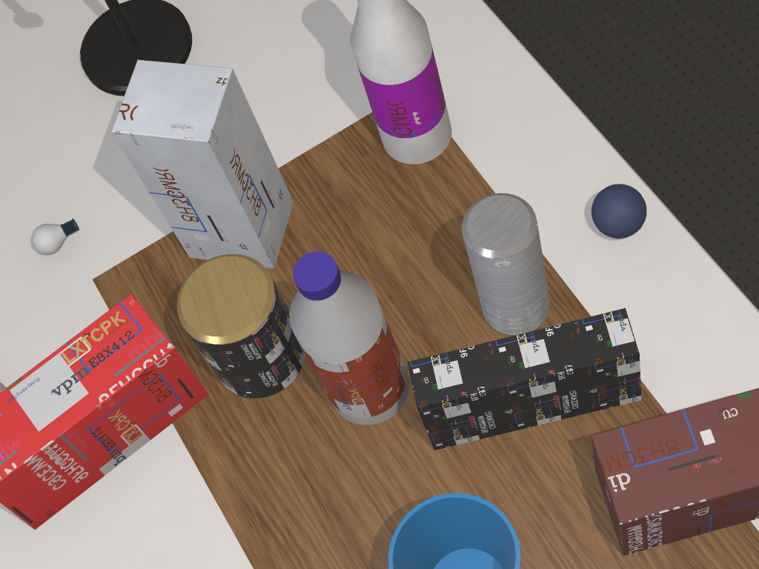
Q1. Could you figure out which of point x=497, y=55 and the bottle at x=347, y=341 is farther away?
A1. Point x=497, y=55.

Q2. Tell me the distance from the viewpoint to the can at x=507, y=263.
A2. 99.1 cm.

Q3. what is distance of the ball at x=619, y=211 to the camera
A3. 108.8 cm.

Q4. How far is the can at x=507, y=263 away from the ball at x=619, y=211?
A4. 14.2 cm.

